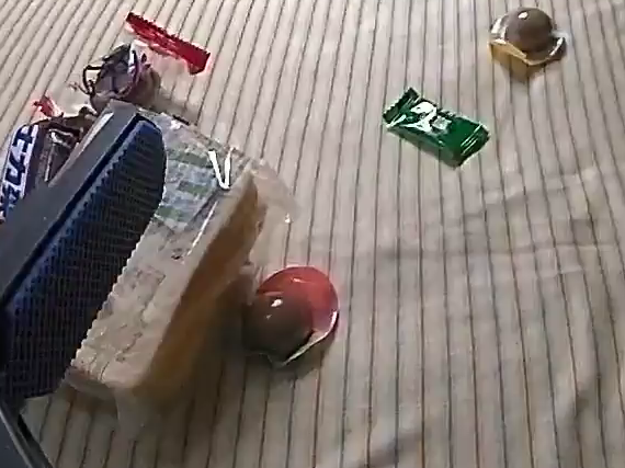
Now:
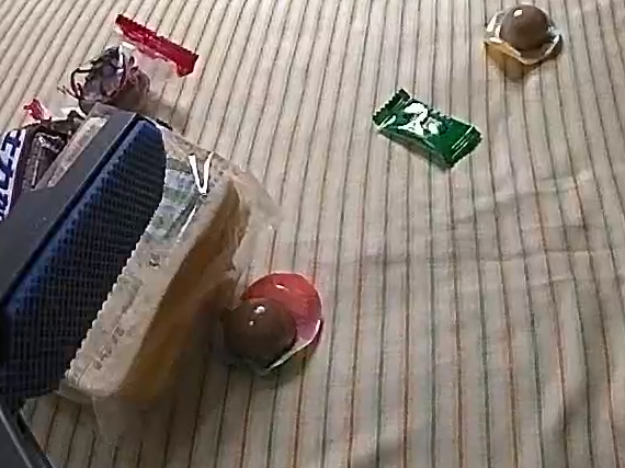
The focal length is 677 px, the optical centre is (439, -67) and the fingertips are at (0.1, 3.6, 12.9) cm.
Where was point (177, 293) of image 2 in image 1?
[198, 286]
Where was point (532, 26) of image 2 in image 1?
[536, 28]
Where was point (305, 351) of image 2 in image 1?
[322, 343]
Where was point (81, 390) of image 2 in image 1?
[102, 384]
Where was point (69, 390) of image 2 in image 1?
[89, 384]
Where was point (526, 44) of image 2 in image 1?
[531, 45]
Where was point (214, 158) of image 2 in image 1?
[234, 153]
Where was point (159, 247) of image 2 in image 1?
[181, 240]
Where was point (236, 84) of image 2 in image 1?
[246, 82]
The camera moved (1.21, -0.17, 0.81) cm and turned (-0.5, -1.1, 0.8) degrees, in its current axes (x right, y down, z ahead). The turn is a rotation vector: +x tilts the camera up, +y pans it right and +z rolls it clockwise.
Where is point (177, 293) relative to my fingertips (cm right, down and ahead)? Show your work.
Match in image 1: (198, 286)
Lens distortion: too large to triangulate
Estimated depth ≈ 19.4 cm
Right of the camera ≈ -8.9 cm
Down from the camera ≈ 12.3 cm
Offset = (right, down, depth) − fingertips = (-8.9, 12.3, 19.4) − (0.1, 3.6, 12.9) = (-9.0, 8.7, 6.5) cm
Between the fingers? no
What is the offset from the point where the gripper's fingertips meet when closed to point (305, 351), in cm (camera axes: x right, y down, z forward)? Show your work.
Match in image 1: (322, 343)
Lens distortion: too large to triangulate
Estimated depth ≈ 21.3 cm
Right of the camera ≈ -5.0 cm
Down from the camera ≈ 15.6 cm
Offset = (right, down, depth) − fingertips = (-5.0, 15.6, 21.3) − (0.1, 3.6, 12.9) = (-5.1, 12.0, 8.4) cm
Between the fingers? no
